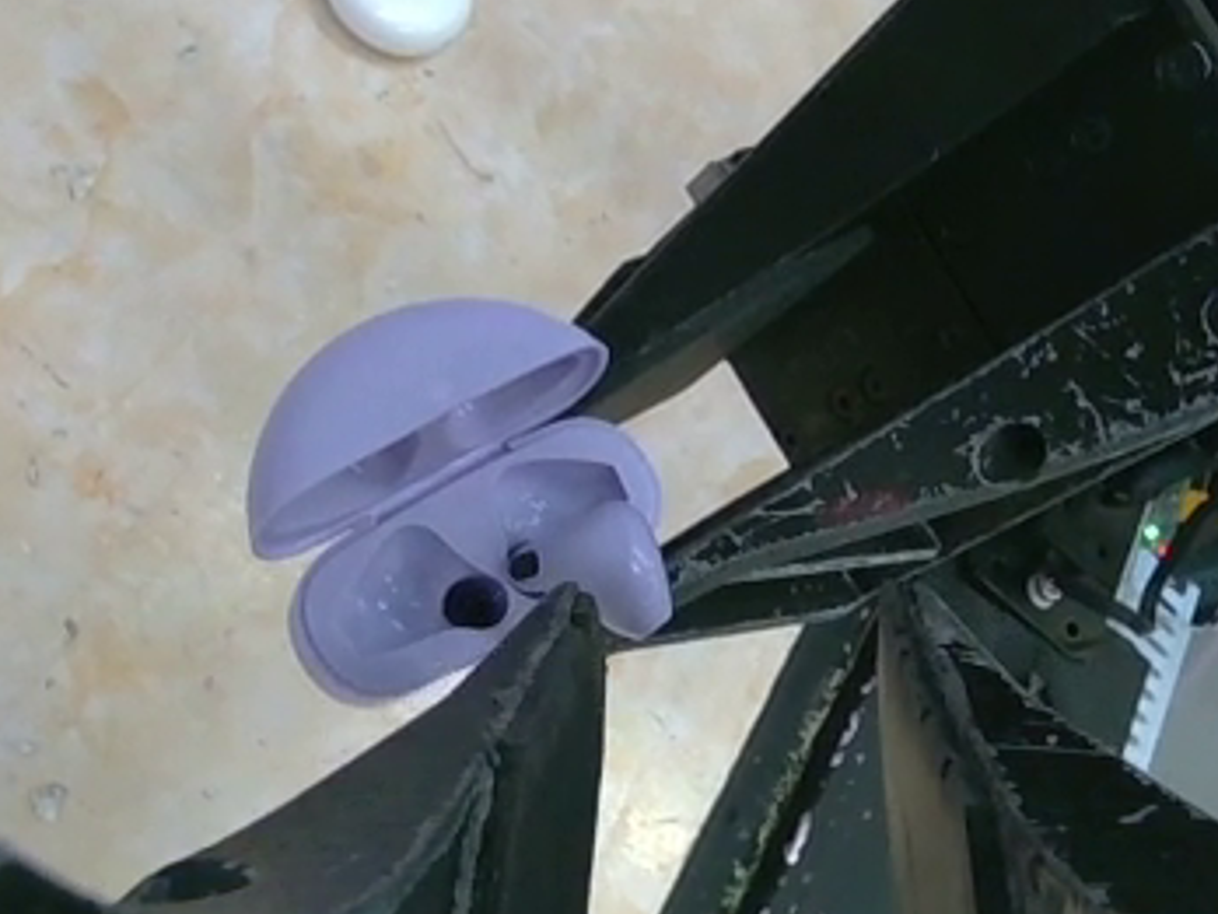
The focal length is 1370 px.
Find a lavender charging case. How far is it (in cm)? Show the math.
Location: (418, 457)
Opposite edges: (249, 538), (633, 444)
Apparent size = sqrt((633 - 249)^2 + (538 - 444)^2) = 395 px
Physical size ≈ 4.8 cm
Depth = focal length * physical size / apparent size = 1370 * 4.8 / 395 = 16.6 cm
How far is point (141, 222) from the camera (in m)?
0.394
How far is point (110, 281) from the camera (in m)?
0.385
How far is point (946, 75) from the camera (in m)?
0.173
